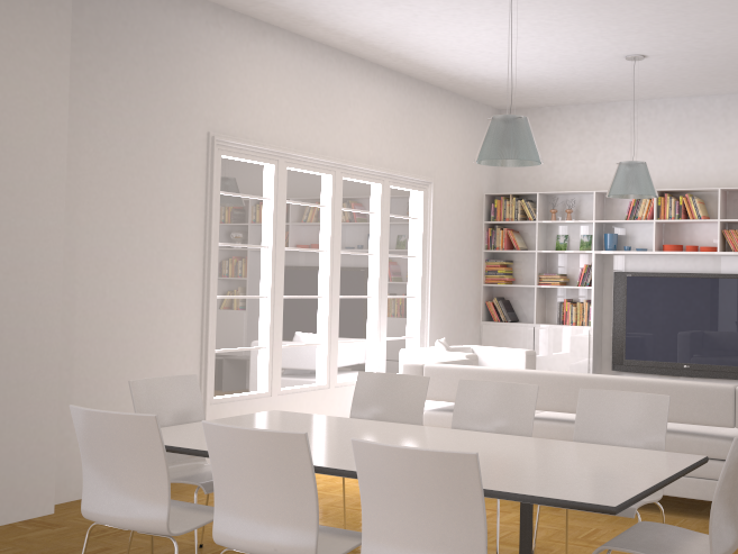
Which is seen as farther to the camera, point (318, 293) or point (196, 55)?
point (318, 293)

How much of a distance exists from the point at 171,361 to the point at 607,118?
233 inches

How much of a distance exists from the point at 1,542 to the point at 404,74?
594cm

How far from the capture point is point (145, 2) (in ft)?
22.8

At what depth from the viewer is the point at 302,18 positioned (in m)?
7.87

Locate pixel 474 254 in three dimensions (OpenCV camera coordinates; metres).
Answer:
(1.19, -0.25, 11.14)

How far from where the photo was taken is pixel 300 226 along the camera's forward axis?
8548mm

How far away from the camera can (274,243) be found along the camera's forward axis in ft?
26.9

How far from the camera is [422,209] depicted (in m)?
10.2

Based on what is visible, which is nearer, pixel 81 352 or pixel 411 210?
pixel 81 352

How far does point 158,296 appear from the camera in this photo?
714cm

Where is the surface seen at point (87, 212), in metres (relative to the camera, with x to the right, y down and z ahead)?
(-1.81, -0.42, 6.59)

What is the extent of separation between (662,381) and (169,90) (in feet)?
13.0

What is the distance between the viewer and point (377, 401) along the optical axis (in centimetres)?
569

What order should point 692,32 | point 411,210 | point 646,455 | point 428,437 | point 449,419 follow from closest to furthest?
point 646,455, point 428,437, point 449,419, point 692,32, point 411,210

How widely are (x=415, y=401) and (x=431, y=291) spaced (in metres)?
4.85

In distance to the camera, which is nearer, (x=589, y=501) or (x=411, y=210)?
(x=589, y=501)

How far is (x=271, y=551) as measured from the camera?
3.59 m

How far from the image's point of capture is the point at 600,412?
497 centimetres

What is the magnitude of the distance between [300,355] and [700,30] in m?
4.24

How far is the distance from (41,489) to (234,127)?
3.04 m

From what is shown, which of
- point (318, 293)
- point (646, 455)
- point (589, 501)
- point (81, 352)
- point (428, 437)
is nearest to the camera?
point (589, 501)

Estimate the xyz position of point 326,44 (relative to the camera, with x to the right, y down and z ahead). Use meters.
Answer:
(-0.37, -2.03, 8.70)
